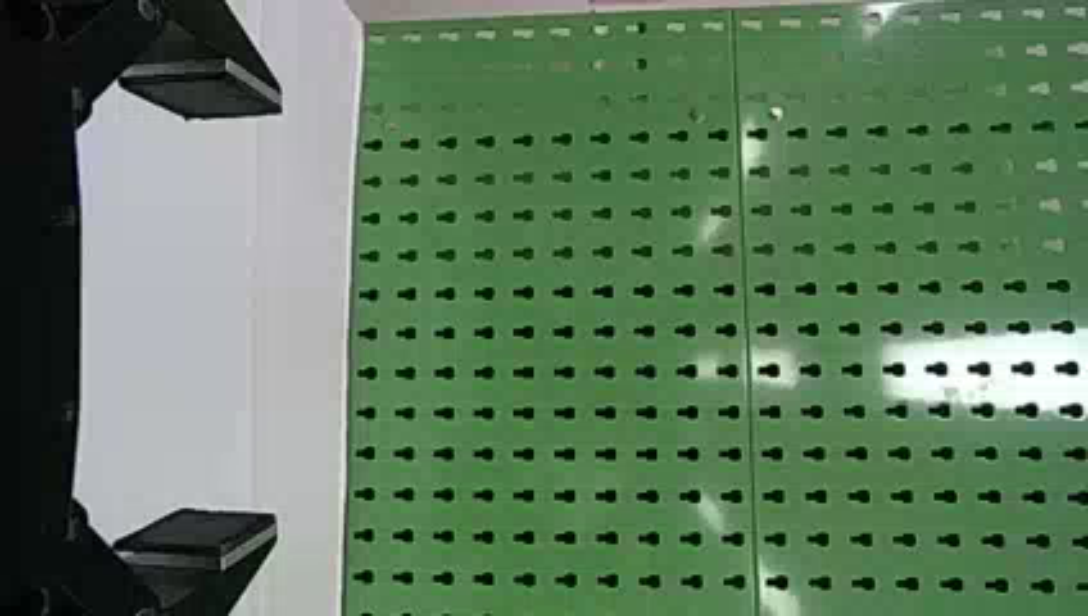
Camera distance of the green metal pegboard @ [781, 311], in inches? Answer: 27.1 inches.
